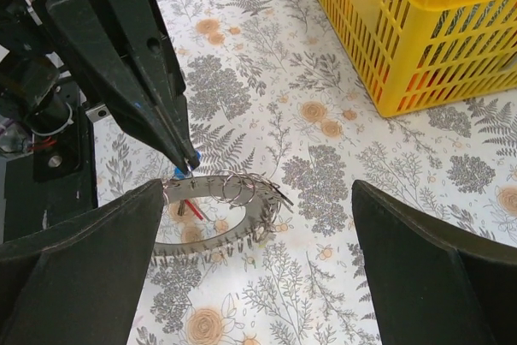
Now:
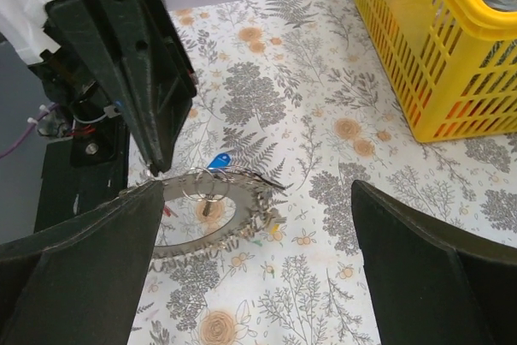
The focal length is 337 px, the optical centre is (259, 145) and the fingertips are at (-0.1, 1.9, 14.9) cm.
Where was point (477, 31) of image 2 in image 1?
[423, 2]
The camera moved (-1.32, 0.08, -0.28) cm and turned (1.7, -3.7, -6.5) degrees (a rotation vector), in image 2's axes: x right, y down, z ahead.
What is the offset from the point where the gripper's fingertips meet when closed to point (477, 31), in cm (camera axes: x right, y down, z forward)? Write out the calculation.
Same point in image 1: (423, 2)
Lens distortion: small
With the camera's turn undone = (423, 2) rotated by (-1.7, 3.7, 6.5) degrees = (464, 30)
Disparity in x = 464 - 477 = -13 px
Pixels from centre = 464 - 259 = 205 px
Depth = (focal length × move right - pixels from centre × move ahead) / disparity = (337 × (-1.32) - 205 × (-0.28)) / (-13) = (-444.84 - (-57.4)) / (-13) = -387.44 / (-13) = 29.8 cm
Right of the camera ≈ 19.6 cm
Down from the camera ≈ -10.3 cm
Offset = (right, down, depth) - fingertips = (19.6, -10.3, 29.8) - (-0.1, 1.9, 14.9) = (19.7, -12.2, 14.9) cm
If I closed now, would that point be between the fingertips? no
